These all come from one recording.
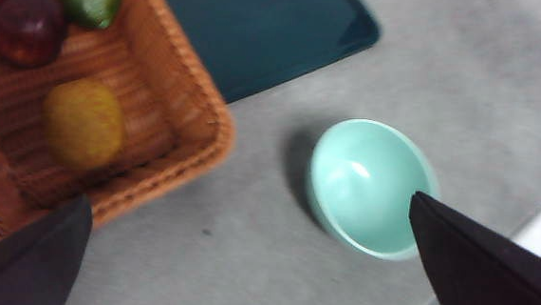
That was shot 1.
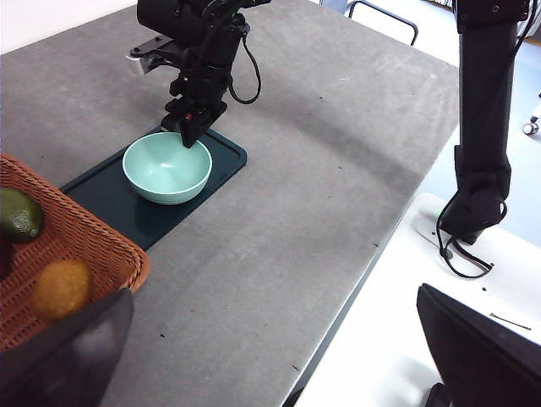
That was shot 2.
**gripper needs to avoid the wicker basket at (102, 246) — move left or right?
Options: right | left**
right

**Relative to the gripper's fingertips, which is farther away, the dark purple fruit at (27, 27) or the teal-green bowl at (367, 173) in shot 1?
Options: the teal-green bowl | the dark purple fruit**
the teal-green bowl

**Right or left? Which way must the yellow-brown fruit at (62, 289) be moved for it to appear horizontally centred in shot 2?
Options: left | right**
right

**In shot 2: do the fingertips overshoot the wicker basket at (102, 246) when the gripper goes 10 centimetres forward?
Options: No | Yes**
No

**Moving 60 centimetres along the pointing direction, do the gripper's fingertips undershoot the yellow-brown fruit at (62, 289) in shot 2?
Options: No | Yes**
No

